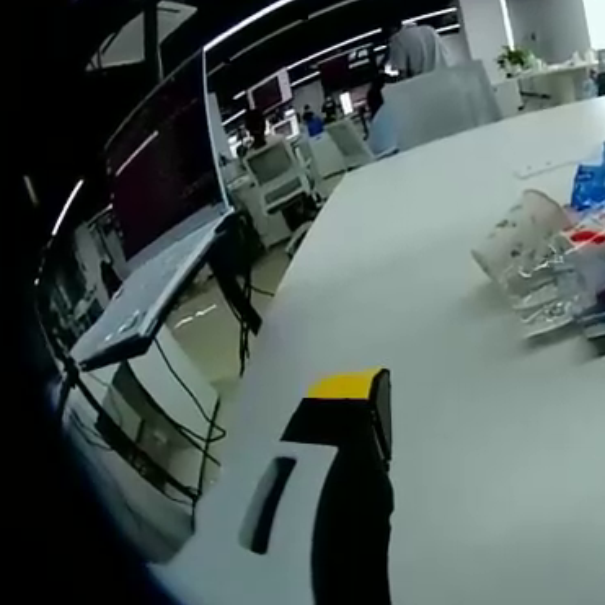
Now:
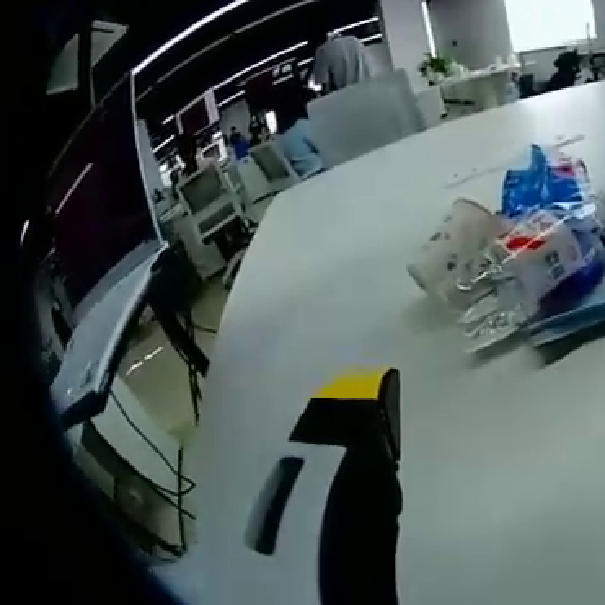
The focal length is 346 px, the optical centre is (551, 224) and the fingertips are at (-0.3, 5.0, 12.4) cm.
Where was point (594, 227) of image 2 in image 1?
out of view
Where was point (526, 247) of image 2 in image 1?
[590, 241]
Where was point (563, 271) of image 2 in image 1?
out of view
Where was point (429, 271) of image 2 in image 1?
[493, 257]
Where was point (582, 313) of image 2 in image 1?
out of view
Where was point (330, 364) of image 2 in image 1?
[385, 336]
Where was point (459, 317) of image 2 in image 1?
[516, 302]
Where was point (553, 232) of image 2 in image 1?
out of view
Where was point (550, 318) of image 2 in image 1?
out of view
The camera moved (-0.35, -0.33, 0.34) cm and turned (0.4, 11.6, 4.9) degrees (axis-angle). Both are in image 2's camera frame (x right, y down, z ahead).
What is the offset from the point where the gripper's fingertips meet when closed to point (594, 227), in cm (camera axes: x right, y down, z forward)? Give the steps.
Same point in image 1: out of view, so can't triangulate
Estimated depth ≈ 29.8 cm
Right of the camera = (x - centre x) × depth / focal length = (594 - 551) × 29.8 / 346 = 3.7 cm
Down from the camera = (y - centre y) × depth / focal length = (227 - 224) × 29.8 / 346 = 0.3 cm
Offset = (right, down, depth) - fingertips = (3.7, 0.3, 29.8) - (-0.3, 5.0, 12.4) = (4.0, -4.7, 17.4) cm
Would the fingertips close on that exact spot? no
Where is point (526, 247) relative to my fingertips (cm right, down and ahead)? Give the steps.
Same point in image 1: (590, 241)
Lens distortion: small
Corrected for the turn = (590, 241) rotated by (-0.4, -11.6, -4.9) degrees = (521, 243)
Shift in x = 521 - 526 = -5 px, too small to triangulate
Estimated depth ≈ 25.8 cm
Right of the camera = (x - centre x) × depth / focal length = (526 - 551) × 25.8 / 346 = -1.9 cm
Down from the camera = (y - centre y) × depth / focal length = (247 - 224) × 25.8 / 346 = 1.7 cm
Offset = (right, down, depth) - fingertips = (-1.9, 1.7, 25.8) - (-0.3, 5.0, 12.4) = (-1.6, -3.3, 13.4) cm
Would the fingertips close on that exact spot? no
